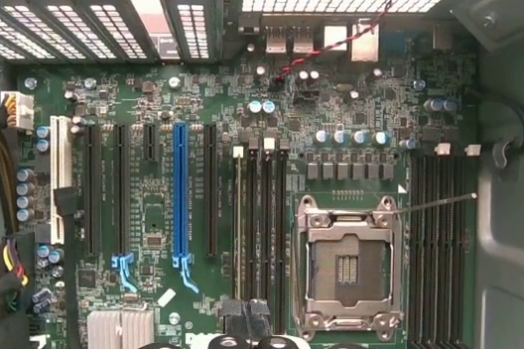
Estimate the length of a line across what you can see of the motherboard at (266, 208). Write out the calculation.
Actual size ≈ 31.6 cm
Opposite edges: (19, 210), (473, 208)
Apparent size = √((473 − 19)² + (210 − 208)²) = 454 px
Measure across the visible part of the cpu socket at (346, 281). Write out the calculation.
Actual size ≈ 8.3 cm
Opposite edges: (346, 329), (348, 210)
Apparent size = √((348 − 346)² + (329 − 210)²) = 119 px
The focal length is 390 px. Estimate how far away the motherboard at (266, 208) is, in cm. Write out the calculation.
Depth = focal length × actual size / apparent size = 390 × 31.6 / 454 = 27.1 cm
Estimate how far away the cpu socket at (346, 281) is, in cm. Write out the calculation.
Depth = focal length × actual size / apparent size = 390 × 8.3 / 119 = 27.2 cm
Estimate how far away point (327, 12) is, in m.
0.234
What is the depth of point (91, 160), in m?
0.266
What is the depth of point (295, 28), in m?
0.254
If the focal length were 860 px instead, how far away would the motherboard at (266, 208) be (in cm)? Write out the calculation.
Depth = focal length × actual size / apparent size = 860 × 31.6 / 454 = 59.9 cm
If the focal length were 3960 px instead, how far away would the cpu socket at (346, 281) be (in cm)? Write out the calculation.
Depth = focal length × actual size / apparent size = 3960 × 8.3 / 119 = 276.2 cm
